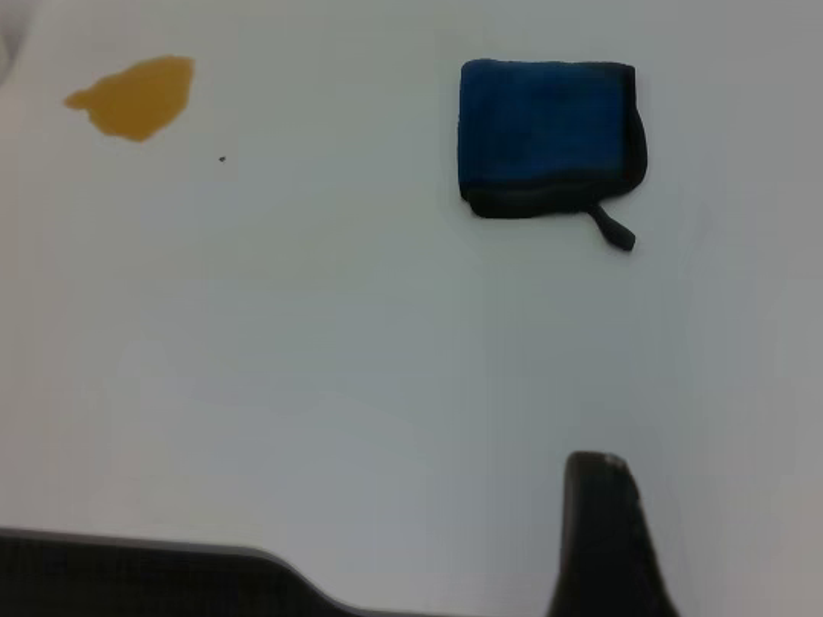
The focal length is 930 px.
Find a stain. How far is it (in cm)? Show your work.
Pixel: (133, 103)
Opposite edges: (92, 122), (192, 80)
Size in pixels = sqrt((192 - 92)^2 + (122 - 80)^2) = 108 px
Real size: about 7.0 cm
Depth = focal length * real size / size in pixels = 930 * 7.0 / 108 = 60.3 cm
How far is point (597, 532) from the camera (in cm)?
10.2
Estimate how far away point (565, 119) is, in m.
0.583
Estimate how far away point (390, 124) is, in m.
0.606
